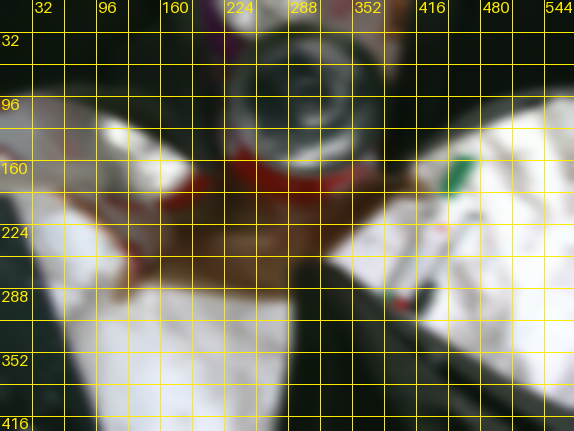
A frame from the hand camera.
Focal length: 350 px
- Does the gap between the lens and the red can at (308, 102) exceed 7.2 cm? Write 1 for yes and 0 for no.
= 1
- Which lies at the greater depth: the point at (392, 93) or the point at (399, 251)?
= point at (399, 251)
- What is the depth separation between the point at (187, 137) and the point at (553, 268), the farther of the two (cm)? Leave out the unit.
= 22.7
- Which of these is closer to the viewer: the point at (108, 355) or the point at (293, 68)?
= point at (293, 68)
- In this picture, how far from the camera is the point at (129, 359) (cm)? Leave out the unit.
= 26.9
